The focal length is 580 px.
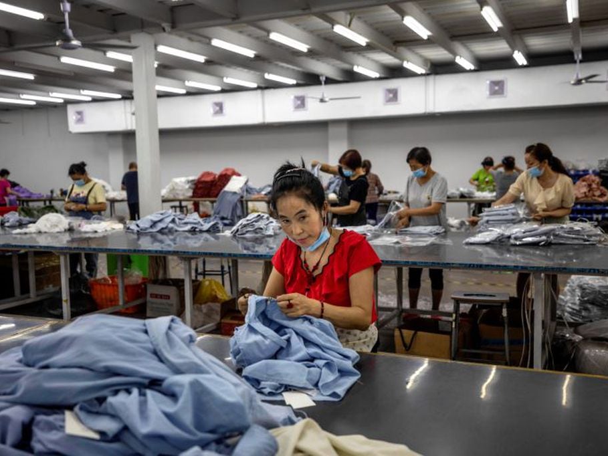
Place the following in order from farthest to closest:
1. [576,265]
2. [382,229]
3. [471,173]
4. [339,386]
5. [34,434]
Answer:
[471,173] > [382,229] > [576,265] > [339,386] > [34,434]

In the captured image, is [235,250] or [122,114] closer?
[235,250]

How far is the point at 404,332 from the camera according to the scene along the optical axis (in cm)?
412

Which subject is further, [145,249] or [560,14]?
[560,14]

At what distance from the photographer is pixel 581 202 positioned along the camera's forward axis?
29.7 feet

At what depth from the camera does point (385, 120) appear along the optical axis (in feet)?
42.6

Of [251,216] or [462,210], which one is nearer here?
[251,216]

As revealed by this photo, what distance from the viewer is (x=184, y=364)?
1.20 m

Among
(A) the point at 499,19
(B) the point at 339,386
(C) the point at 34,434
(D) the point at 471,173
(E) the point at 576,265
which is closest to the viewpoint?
(C) the point at 34,434

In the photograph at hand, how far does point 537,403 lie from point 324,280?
0.89 m

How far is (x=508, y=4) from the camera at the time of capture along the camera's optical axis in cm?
802

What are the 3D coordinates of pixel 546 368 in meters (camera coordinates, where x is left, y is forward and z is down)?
(-1.58, 3.77, 0.91)

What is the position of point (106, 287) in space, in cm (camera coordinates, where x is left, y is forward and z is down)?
(190, 551, 57)

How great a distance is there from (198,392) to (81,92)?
13724 mm

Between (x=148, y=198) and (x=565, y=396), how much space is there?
6.60 meters

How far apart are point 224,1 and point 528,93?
6641mm

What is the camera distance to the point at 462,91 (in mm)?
11350

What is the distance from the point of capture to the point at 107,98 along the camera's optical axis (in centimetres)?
1447

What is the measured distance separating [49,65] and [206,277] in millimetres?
5310

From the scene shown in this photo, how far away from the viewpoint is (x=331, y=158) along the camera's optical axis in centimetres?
1319

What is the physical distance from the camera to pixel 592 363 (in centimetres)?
351

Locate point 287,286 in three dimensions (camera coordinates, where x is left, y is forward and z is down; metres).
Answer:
(0.06, 2.31, 0.24)

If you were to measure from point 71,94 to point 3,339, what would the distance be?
41.8ft
